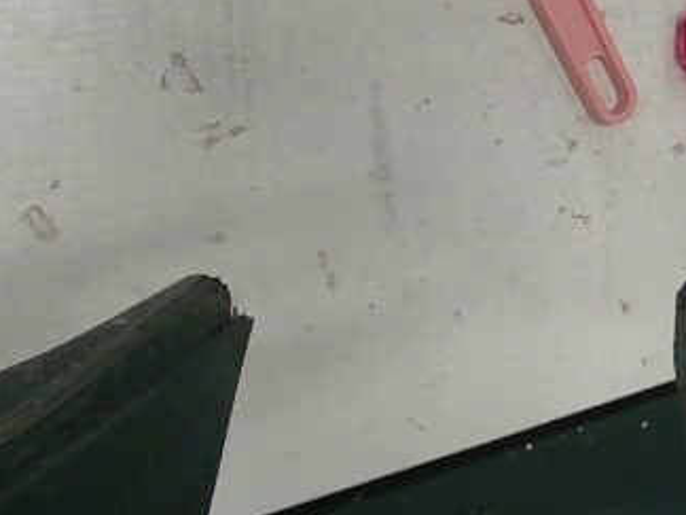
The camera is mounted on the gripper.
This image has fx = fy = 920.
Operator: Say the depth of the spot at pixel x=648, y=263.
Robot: 36.8cm
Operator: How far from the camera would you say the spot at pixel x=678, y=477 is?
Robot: 38.7cm
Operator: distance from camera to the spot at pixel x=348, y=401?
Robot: 32.6cm
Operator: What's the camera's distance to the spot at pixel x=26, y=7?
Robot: 27.4cm
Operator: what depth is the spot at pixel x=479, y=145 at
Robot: 33.2cm
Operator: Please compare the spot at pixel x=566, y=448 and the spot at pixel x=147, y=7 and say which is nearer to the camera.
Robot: the spot at pixel x=147, y=7
